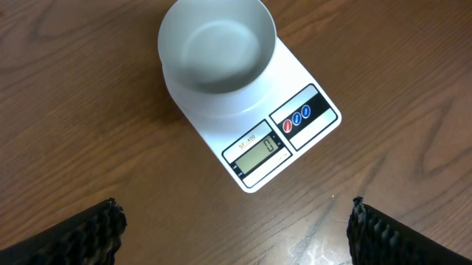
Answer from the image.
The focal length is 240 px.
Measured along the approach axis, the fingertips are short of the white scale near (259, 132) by 187 millimeters.
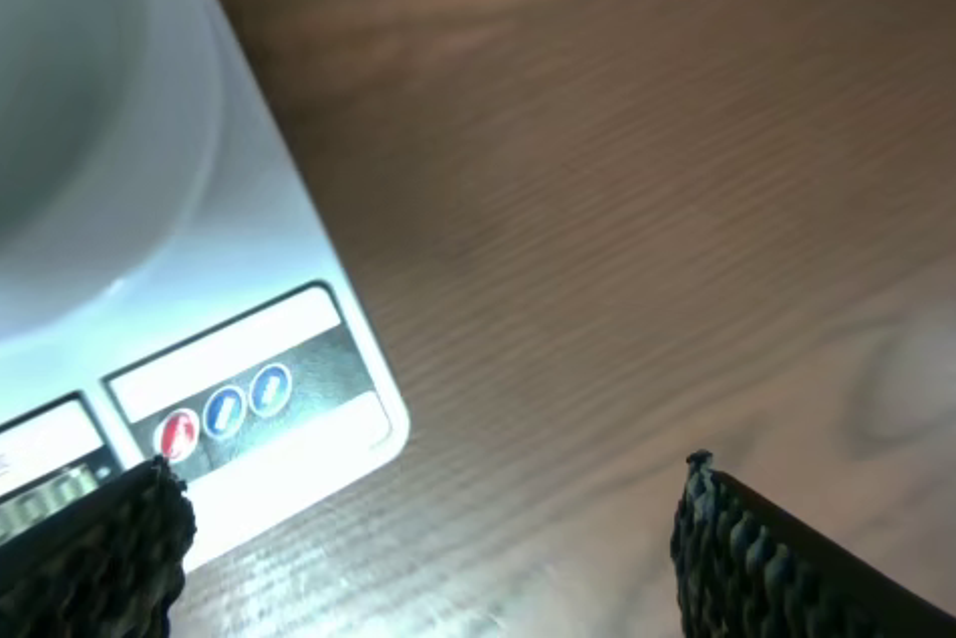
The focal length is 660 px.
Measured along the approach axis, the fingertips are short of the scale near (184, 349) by 85 millimeters.
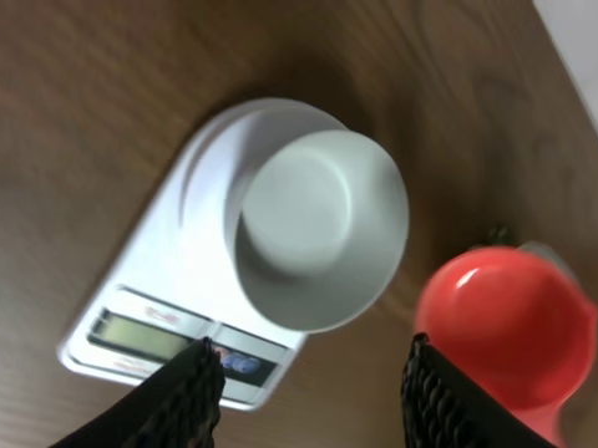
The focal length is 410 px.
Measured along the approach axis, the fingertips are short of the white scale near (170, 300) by 136 millimeters.
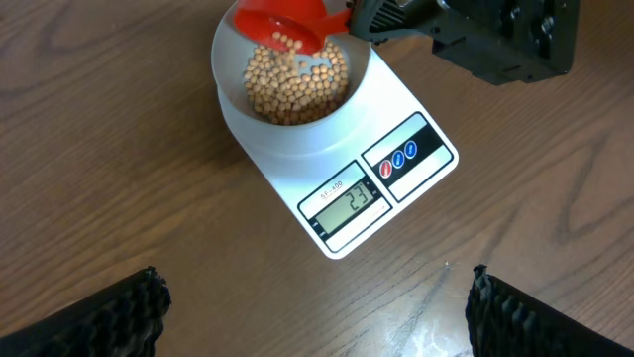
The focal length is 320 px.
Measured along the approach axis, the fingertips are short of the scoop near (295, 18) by 149 millimeters.
